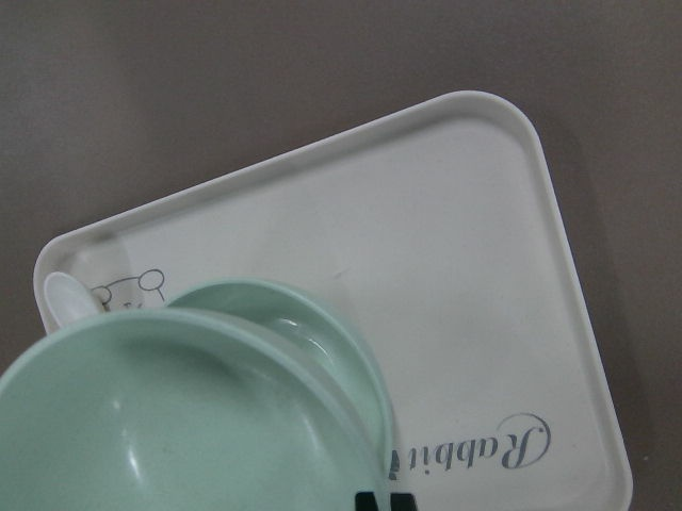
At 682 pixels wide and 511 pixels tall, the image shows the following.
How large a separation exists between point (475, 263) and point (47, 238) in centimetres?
26.7

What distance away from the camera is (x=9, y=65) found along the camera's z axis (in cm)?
31.0

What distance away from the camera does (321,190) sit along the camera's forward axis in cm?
25.8

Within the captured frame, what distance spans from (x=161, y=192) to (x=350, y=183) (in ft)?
0.38

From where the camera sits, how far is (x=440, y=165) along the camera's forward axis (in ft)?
0.78

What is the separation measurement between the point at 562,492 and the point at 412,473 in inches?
2.88

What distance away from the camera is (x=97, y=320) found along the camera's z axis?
0.617 feet

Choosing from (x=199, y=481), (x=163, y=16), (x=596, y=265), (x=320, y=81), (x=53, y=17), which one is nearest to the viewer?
(x=199, y=481)

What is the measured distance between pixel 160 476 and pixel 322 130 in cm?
17.7

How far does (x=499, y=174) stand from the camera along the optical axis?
0.23 m

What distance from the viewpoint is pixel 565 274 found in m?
0.23

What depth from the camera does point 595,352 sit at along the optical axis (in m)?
0.22

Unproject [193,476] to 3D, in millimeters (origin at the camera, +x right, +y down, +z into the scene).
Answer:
(-61, 91, 202)

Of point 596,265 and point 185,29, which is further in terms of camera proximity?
point 185,29

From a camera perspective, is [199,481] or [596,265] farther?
[596,265]

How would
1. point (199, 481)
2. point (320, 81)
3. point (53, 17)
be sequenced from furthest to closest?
point (53, 17) → point (320, 81) → point (199, 481)

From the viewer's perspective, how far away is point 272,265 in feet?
0.89

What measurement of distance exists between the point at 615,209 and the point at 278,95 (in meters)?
0.17

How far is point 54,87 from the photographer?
302 mm

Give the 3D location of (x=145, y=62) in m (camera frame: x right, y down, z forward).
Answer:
(-0.112, -0.110, 0.281)

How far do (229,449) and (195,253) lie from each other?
121 mm

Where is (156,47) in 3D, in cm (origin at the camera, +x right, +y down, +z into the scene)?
(-10.5, -11.7, 27.8)

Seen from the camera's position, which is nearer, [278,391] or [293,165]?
[278,391]
